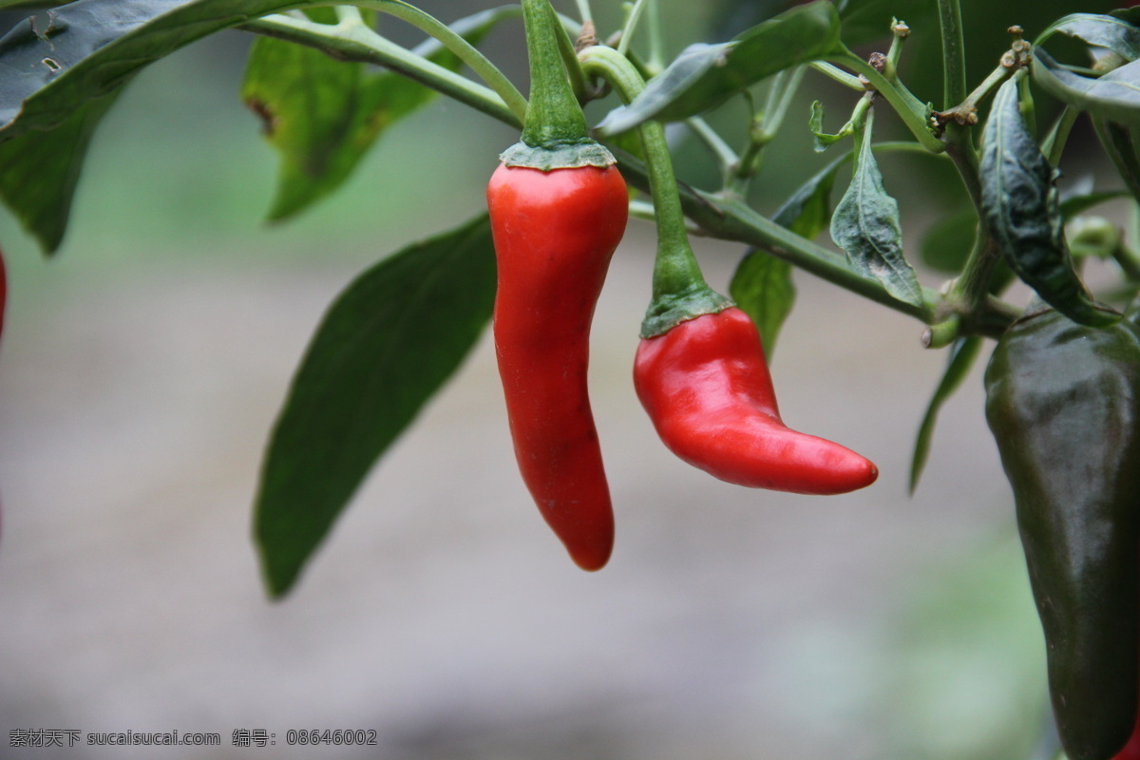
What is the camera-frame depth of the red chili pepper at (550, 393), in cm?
61.7
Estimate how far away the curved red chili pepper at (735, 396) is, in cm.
62.6
